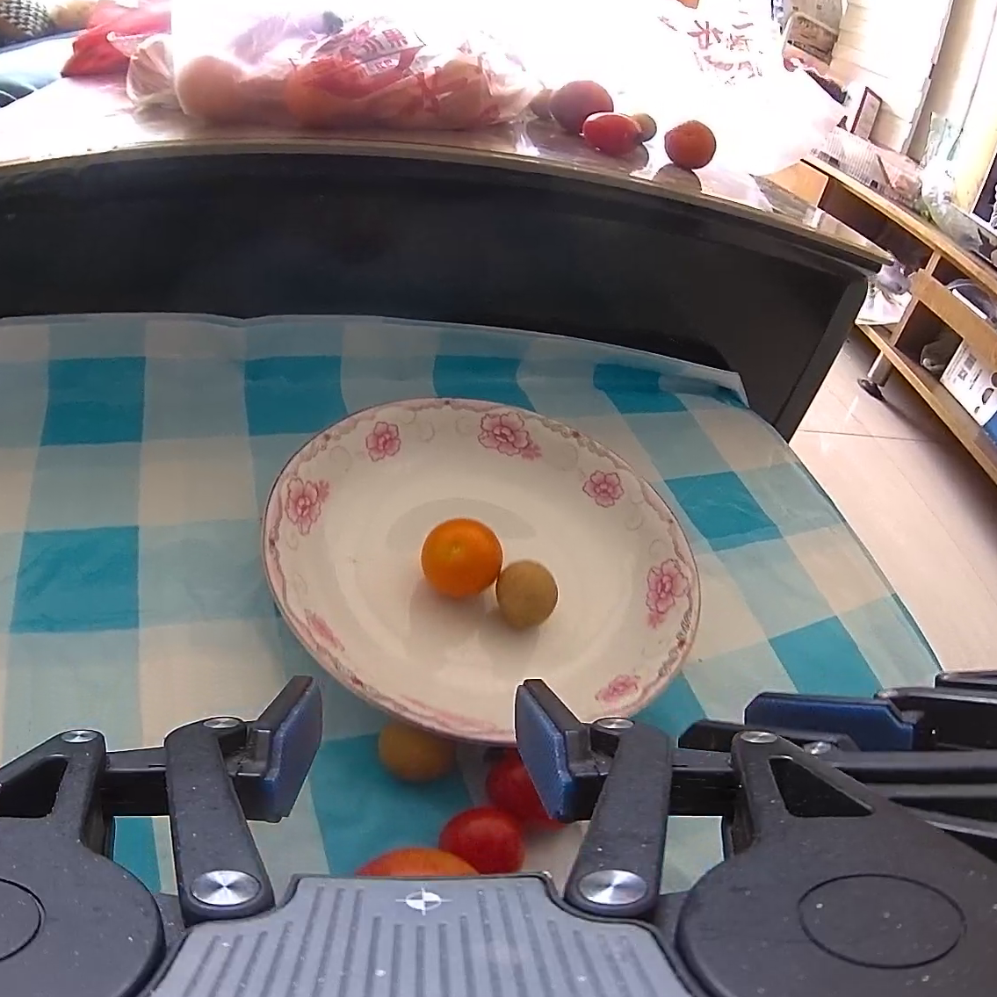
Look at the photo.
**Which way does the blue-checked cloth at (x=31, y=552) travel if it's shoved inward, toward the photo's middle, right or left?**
right

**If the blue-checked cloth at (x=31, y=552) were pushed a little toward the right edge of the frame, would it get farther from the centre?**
no

